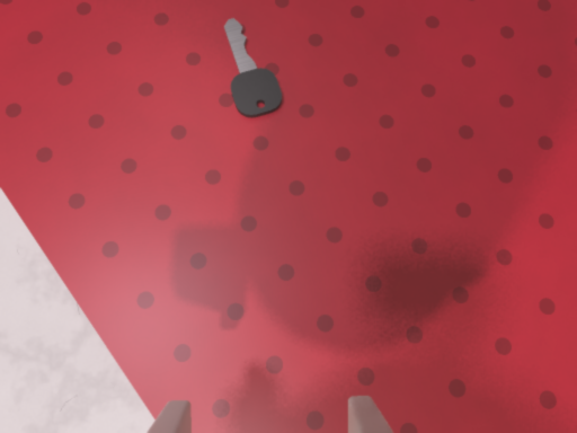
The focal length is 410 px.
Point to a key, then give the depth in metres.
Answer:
[250,79], 0.186 metres

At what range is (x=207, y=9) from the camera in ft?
0.644

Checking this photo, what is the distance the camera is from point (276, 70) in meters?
0.191

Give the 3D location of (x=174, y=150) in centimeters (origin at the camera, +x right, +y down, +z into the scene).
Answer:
(-5.1, -2.9, 18.1)

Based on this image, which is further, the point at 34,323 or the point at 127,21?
the point at 127,21

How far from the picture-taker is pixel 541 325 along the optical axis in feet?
0.559

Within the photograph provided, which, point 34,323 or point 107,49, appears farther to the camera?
point 107,49

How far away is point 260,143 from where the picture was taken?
18.3cm

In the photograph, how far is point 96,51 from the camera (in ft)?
0.621

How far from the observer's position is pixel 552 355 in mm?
168

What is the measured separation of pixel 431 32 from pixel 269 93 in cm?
8.6

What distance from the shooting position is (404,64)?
194 millimetres

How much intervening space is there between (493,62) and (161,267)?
0.591 ft

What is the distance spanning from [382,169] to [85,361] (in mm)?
148

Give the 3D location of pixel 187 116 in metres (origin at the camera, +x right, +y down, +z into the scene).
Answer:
(-0.046, -0.045, 0.184)

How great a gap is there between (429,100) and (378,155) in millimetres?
37

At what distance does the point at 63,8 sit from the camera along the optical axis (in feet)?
0.635
